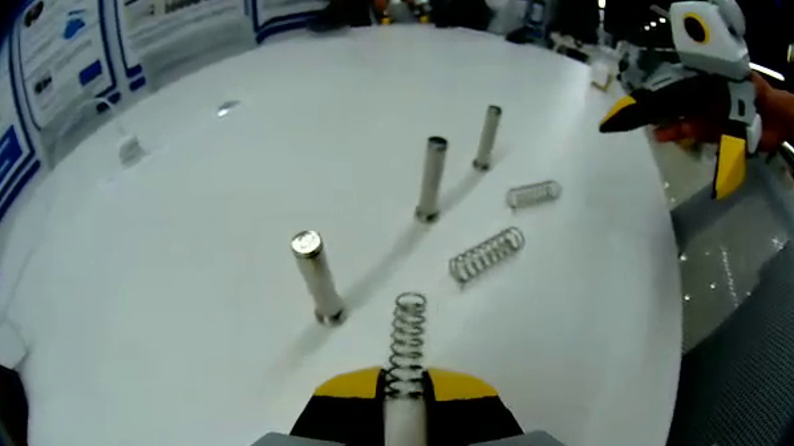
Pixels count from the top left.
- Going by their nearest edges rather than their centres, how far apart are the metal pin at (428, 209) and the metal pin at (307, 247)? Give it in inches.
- about 3.1 inches
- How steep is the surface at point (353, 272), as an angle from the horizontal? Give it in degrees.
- about 0 deg
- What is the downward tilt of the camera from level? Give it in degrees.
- about 45 deg
